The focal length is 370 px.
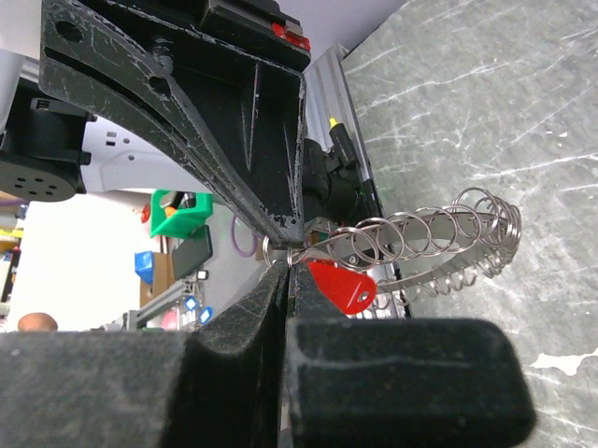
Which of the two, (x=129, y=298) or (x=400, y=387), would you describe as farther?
(x=129, y=298)

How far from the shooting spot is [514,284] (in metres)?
0.357

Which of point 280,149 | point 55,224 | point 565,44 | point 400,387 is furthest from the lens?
point 55,224

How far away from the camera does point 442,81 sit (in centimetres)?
46.6

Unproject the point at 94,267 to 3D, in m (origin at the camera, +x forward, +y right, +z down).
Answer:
(2.404, -1.392, 0.304)

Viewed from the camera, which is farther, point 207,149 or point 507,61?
point 507,61

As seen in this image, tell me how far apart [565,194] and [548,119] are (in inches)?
3.21

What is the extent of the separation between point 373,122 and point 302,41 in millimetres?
393

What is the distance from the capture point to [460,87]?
44.6cm

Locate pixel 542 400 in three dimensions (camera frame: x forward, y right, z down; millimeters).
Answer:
(321, 209, 159)

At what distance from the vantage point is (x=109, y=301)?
2371 mm

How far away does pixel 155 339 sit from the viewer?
35 millimetres

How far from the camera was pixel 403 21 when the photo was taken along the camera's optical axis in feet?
1.762

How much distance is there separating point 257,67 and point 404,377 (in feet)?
0.495

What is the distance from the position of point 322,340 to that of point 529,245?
1.272 ft

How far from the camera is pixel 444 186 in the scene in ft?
1.424

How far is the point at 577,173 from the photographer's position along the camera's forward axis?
33.8 centimetres

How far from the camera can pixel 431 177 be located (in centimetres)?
44.9

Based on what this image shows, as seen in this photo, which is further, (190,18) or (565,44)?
(565,44)

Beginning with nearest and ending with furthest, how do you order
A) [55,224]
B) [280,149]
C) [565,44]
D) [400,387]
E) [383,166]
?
[400,387]
[280,149]
[565,44]
[383,166]
[55,224]

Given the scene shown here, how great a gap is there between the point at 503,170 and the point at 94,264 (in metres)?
2.606

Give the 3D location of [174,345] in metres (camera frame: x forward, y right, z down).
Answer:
(0.034, -0.012, 0.012)
